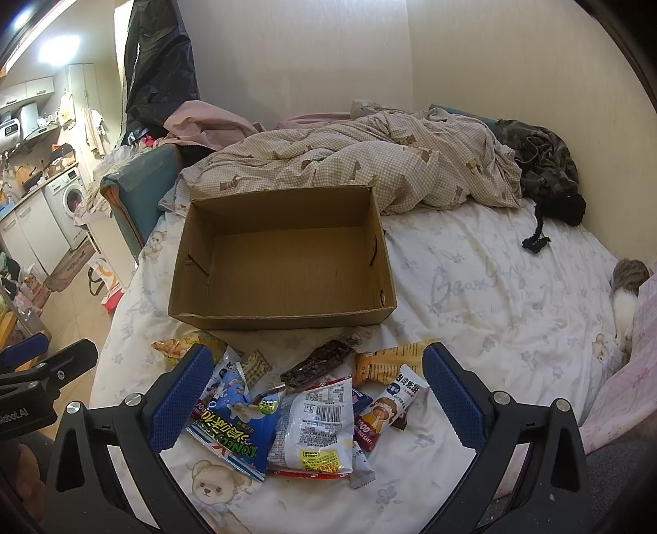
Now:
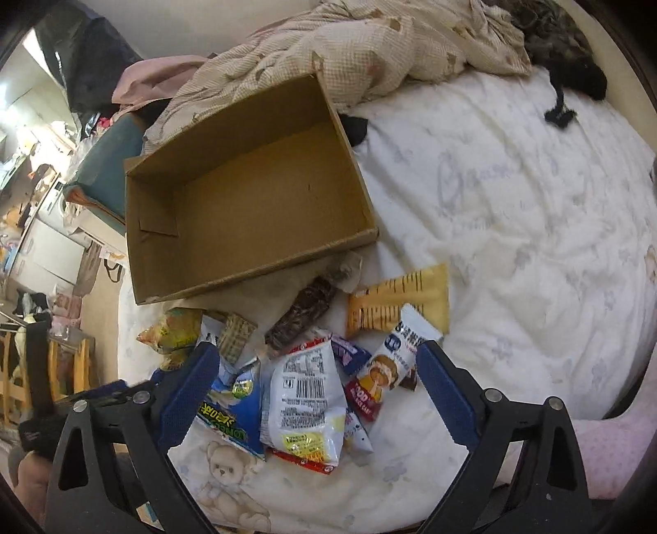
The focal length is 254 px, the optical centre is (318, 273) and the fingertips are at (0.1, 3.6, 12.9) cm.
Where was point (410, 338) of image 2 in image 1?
[408, 385]
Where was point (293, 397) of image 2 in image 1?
[312, 419]
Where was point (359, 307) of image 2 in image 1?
[368, 363]
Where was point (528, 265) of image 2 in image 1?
[492, 348]
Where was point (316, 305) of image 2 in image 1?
[332, 359]
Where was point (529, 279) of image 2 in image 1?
[492, 357]
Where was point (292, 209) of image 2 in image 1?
[320, 284]
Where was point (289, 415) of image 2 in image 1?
[307, 433]
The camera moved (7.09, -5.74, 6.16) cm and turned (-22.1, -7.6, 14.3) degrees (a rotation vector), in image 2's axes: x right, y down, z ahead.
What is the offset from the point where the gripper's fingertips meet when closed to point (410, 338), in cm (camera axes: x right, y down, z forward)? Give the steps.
Match in image 1: (408, 385)
Lens distortion: too large to triangulate
Estimated depth ≈ 18.3 cm
Right of the camera ≈ 7.2 cm
Down from the camera ≈ 5.1 cm
Offset = (right, down, depth) − fingertips = (7.2, 5.1, 18.3) − (0.1, 3.6, 12.9) = (7.1, 1.5, 5.4) cm
Between the fingers? no
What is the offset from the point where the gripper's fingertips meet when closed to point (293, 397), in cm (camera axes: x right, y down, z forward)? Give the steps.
Match in image 1: (312, 419)
Lens distortion: too large to triangulate
Estimated depth ≈ 19.0 cm
Right of the camera ≈ -2.0 cm
Down from the camera ≈ 10.2 cm
Offset = (right, down, depth) − fingertips = (-2.0, 10.2, 19.0) − (0.1, 3.6, 12.9) = (-2.1, 6.6, 6.1) cm
Between the fingers? no
